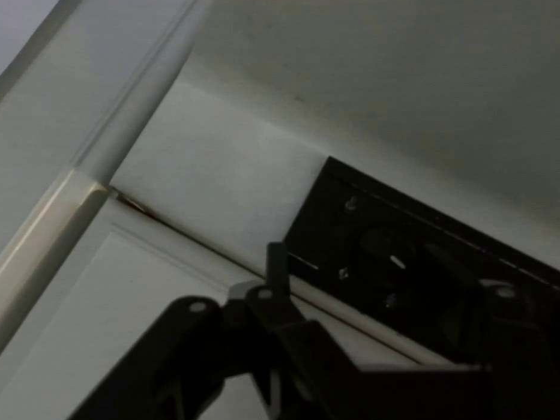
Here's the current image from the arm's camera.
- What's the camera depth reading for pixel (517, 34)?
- 12.8 centimetres.
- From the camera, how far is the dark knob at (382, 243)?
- 17.4 centimetres.
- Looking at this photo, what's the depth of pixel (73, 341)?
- 17.9 centimetres.
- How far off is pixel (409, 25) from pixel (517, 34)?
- 3.1 centimetres.
